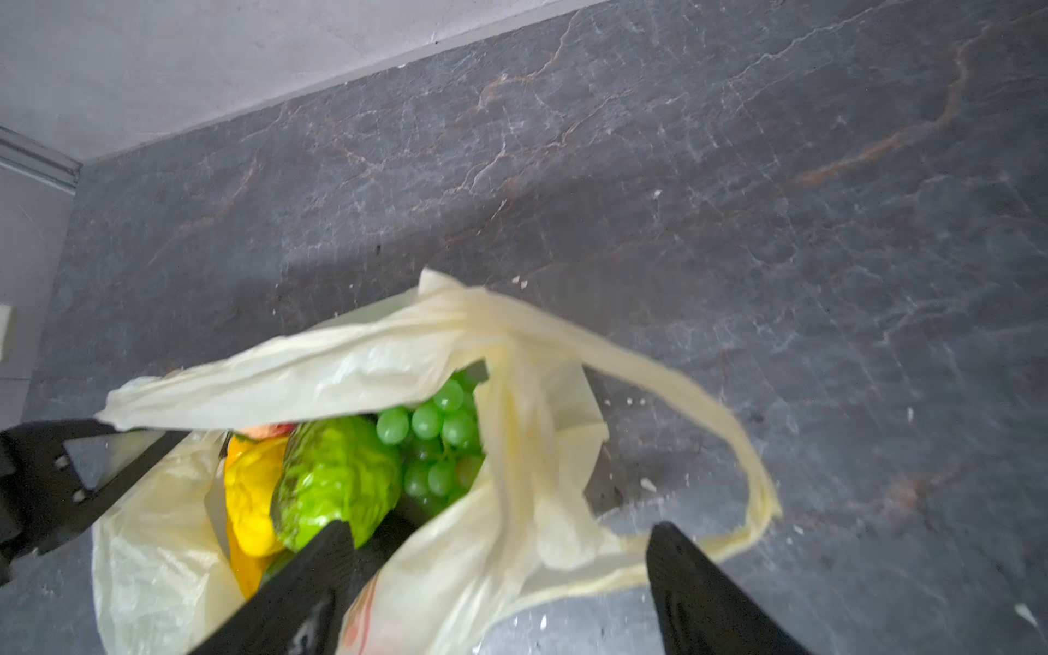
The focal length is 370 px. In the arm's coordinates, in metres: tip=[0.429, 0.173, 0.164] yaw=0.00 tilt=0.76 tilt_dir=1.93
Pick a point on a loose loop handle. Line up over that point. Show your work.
Loose loop handle: pixel (708, 408)
Where the gripper would land: (573, 467)
Gap right in the image ≈ 0.082 m
Gap up in the image ≈ 0.033 m
Image right, in the arm's axes = (cos(yaw), sin(yaw)) = (cos(0.00), sin(0.00)) = (1.000, 0.000)
Image up, in the arm's axes = (-sin(yaw), cos(yaw)) = (0.000, 1.000)
Move = gap right × image right + gap up × image up = 0.082 × (1.000, 0.000) + 0.033 × (0.000, 1.000) = (0.082, 0.033) m
Target = tip + move = (0.429, 0.173) + (0.082, 0.033) = (0.511, 0.206) m
Distance to move = √(0.082² + 0.033²) = 0.088 m
Lined up before moving (within 0.02 m)? 0.088 ≥ 0.02, so no
